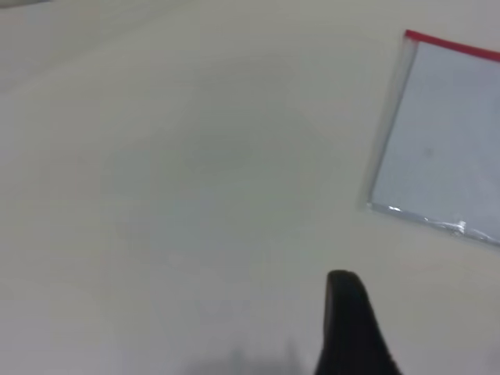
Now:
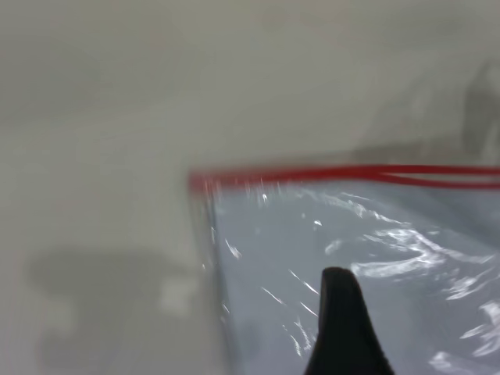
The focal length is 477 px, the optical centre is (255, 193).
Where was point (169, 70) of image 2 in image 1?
[337, 75]
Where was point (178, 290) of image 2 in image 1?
[331, 223]
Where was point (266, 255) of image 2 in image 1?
[402, 208]
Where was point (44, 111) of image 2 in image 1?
[252, 99]
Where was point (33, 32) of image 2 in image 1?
[249, 51]
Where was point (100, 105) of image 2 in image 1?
[287, 96]
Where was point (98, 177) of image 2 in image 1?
[282, 142]
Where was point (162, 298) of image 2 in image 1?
[319, 227]
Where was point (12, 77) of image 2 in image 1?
[235, 78]
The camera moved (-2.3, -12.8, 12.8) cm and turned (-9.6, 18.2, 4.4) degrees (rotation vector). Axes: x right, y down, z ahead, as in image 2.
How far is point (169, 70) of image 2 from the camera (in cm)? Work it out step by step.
Match in image 1: (337, 75)
Lens distortion: small
With the camera's turn undone = (337, 75) rotated by (9.6, -18.2, -4.4) degrees = (171, -15)
Disparity in y = -15 - 70 = -85 px
Pixels from centre = -15 - 193 = -208 px
Depth = (focal length * move down - pixels from centre * move ahead) / disparity = (477 * (-12.8) - (-208) * 12.8) / (-85) = (-6105.6 - (-2662.4)) / (-85) = -3443.2 / (-85) = 40.5 cm
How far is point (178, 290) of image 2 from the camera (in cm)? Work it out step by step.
Match in image 1: (331, 223)
Lens distortion: small
With the camera's turn undone = (331, 223) rotated by (9.6, -18.2, -4.4) degrees = (177, 142)
Disparity in y = 142 - 290 = -148 px
Pixels from centre = 142 - 193 = -51 px
Depth = (focal length * move down - pixels from centre * move ahead) / disparity = (477 * (-12.8) - (-51) * 12.8) / (-148) = (-6105.6 - (-652.8)) / (-148) = -5452.8 / (-148) = 36.8 cm
